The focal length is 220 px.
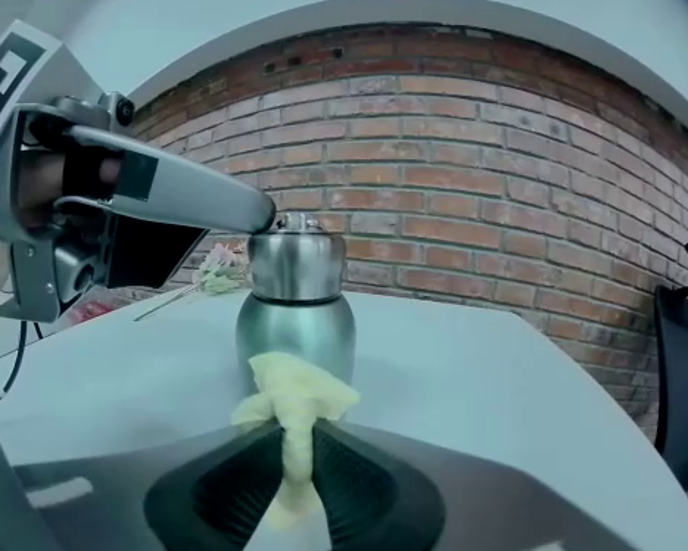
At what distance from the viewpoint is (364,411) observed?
0.578 feet

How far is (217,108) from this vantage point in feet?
1.891

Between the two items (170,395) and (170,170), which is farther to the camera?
(170,395)

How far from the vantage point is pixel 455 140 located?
0.490 meters

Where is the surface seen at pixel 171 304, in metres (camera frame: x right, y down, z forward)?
(-0.343, 0.050, 0.364)

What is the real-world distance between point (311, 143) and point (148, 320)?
0.556m

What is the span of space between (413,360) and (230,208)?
0.850 ft

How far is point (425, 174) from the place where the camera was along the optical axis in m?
0.517

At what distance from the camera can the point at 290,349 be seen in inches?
4.43

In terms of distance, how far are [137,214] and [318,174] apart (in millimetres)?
544

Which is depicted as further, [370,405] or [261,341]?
[370,405]

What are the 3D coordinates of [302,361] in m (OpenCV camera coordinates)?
(-0.021, 0.046, 0.113)

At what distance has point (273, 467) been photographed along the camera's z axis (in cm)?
7.8

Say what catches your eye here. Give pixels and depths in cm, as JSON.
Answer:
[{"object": "steel drink container", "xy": [292, 323], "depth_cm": 10.6}, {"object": "crumpled yellow cloth", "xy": [295, 389], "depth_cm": 9.9}]

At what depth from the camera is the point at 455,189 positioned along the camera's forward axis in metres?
0.510

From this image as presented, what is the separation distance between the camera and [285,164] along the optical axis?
0.574 metres

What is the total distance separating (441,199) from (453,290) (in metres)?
0.217

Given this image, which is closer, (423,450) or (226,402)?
(423,450)
